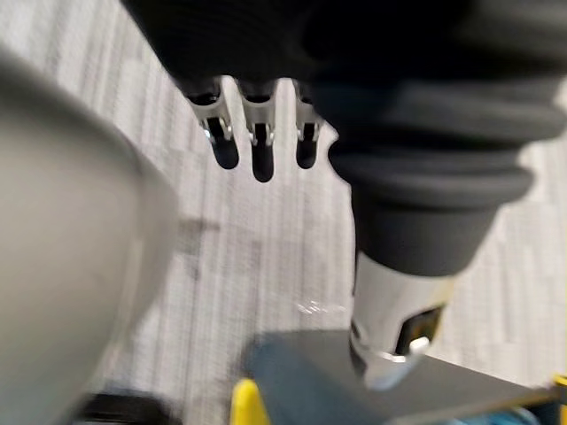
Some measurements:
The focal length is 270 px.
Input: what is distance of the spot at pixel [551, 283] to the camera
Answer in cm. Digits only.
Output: 85.6
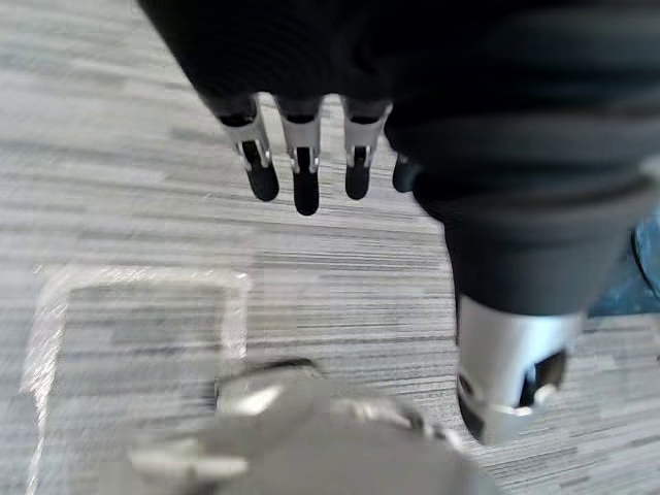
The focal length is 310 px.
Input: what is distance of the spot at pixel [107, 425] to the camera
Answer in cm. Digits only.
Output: 45.1
